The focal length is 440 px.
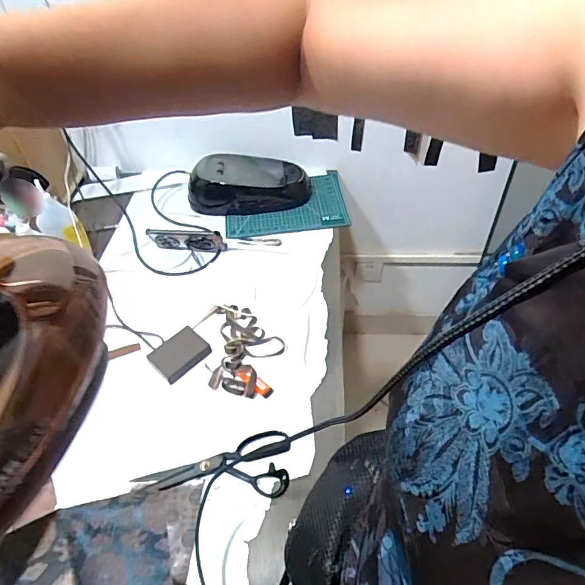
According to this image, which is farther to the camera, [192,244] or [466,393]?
[192,244]

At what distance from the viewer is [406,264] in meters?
1.461

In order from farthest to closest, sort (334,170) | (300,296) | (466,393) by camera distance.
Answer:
(334,170), (300,296), (466,393)

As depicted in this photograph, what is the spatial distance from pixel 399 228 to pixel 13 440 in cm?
127.8

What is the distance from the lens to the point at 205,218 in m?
1.106

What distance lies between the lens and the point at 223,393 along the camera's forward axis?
30.07 inches

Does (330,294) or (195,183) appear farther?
(195,183)

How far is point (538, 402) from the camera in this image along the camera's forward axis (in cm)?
17.6

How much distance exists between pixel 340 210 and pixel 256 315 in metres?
0.376

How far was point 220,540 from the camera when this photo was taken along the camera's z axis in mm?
609

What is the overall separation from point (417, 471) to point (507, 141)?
0.199 metres

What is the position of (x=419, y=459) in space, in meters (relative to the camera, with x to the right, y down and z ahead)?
(0.062, 0.081, 0.215)

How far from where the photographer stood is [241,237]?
1037 millimetres

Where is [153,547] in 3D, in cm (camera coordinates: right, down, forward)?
(-7.6, 13.8, 23.8)

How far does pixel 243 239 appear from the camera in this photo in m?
1.028

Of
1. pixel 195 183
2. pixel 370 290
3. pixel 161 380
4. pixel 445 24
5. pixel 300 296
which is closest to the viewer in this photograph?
pixel 445 24

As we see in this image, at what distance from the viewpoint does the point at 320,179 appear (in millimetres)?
1182

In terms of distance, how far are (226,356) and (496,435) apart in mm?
649

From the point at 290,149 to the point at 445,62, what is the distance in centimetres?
87.2

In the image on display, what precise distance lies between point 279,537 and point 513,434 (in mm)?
525

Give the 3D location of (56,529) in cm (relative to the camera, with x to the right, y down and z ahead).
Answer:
(-11.9, 12.0, 22.2)

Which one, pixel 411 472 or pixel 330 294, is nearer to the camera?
pixel 411 472

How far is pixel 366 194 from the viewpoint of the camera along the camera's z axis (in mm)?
1279
